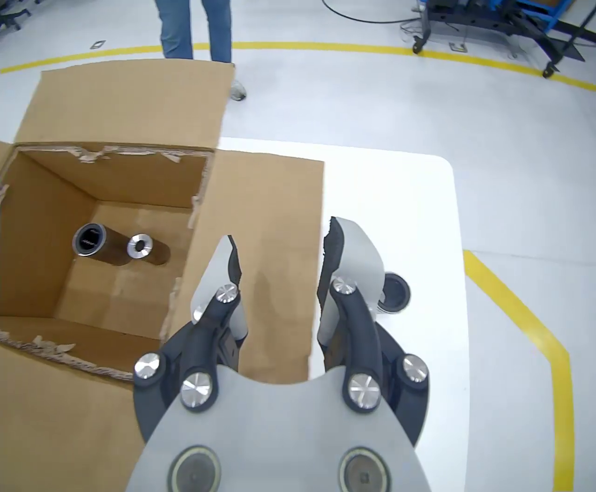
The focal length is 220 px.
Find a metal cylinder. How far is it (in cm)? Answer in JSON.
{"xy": [96, 241], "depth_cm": 33.2}
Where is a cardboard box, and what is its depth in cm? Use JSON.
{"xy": [117, 144], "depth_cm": 25.0}
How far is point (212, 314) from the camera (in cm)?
8.0
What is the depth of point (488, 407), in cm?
71.5
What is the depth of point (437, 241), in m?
0.354
